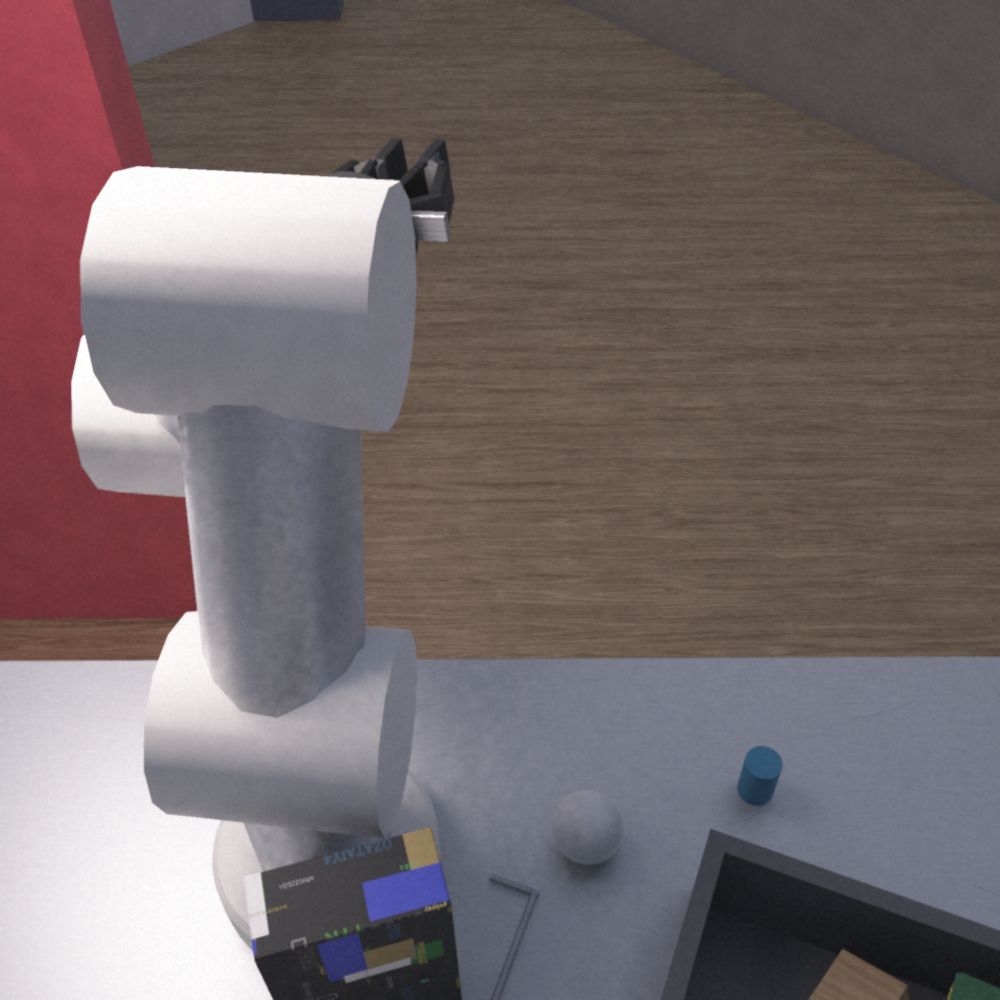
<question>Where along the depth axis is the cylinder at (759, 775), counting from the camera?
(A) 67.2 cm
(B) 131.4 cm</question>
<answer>(A)</answer>
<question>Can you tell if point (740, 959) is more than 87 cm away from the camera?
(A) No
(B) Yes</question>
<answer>(A)</answer>
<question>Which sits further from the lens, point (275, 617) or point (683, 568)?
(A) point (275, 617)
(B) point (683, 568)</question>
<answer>(B)</answer>
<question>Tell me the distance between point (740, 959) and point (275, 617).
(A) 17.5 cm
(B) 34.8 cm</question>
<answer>(B)</answer>
